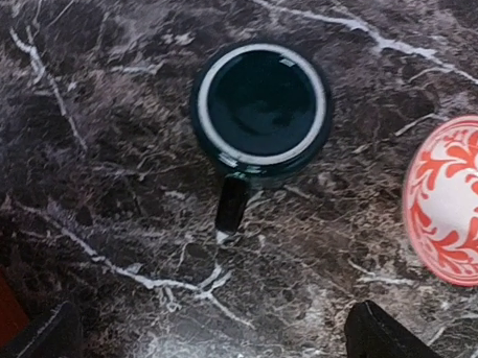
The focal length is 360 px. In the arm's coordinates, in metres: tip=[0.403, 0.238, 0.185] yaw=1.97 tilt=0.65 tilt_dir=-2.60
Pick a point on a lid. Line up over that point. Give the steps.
Lid: pixel (469, 190)
Going straight down, the gripper lands at: (238, 257)
Offset right in the picture ~ 0.185 m
Offset up in the picture ~ 0.041 m
Picture right, in the arm's axes = (cos(yaw), sin(yaw)) = (cos(1.97), sin(1.97)) = (-0.389, 0.921)
Picture up, in the arm's axes = (-sin(yaw), cos(yaw)) = (-0.921, -0.389)
Move = offset right * picture right + offset up * picture up = 0.185 * (-0.389, 0.921) + 0.041 * (-0.921, -0.389) = (-0.110, 0.154) m
New position = tip + move = (0.403, 0.238) + (-0.110, 0.154) = (0.293, 0.392) m
Length of the move = sqrt((-0.110)**2 + 0.154**2) = 0.189 m
Lined up before moving (within 0.02 m)? 0.189 >= 0.02, so no
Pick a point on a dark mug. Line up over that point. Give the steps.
Dark mug: pixel (259, 103)
Going straight down, the gripper lands at: (238, 257)
Offset right in the picture ~ 0.016 m
Offset up in the picture ~ 0.092 m
Picture right, in the arm's axes = (cos(yaw), sin(yaw)) = (cos(1.97), sin(1.97)) = (-0.389, 0.921)
Picture up, in the arm's axes = (-sin(yaw), cos(yaw)) = (-0.921, -0.389)
Move = offset right * picture right + offset up * picture up = 0.016 * (-0.389, 0.921) + 0.092 * (-0.921, -0.389) = (-0.091, -0.021) m
New position = tip + move = (0.403, 0.238) + (-0.091, -0.021) = (0.312, 0.217) m
Length of the move = sqrt((-0.091)**2 + (-0.021)**2) = 0.093 m
Lined up before moving (within 0.02 m)? 0.093 >= 0.02, so no
